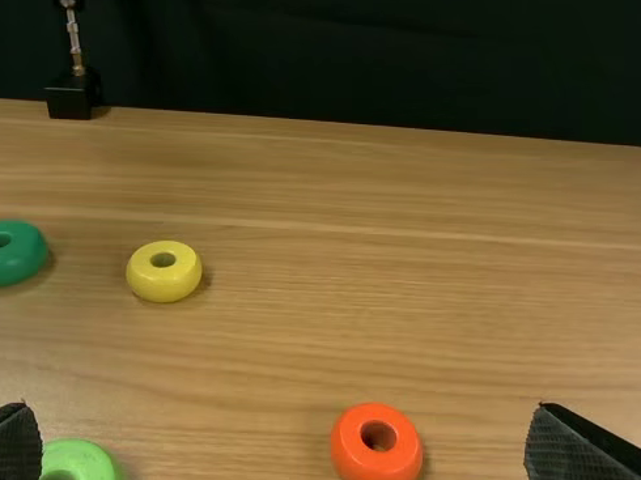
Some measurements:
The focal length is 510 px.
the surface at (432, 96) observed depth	68 cm
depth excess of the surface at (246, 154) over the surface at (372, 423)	27 cm
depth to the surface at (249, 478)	23 cm
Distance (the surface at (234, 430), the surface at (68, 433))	8 cm
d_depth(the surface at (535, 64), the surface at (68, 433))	42 cm
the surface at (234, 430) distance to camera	25 cm
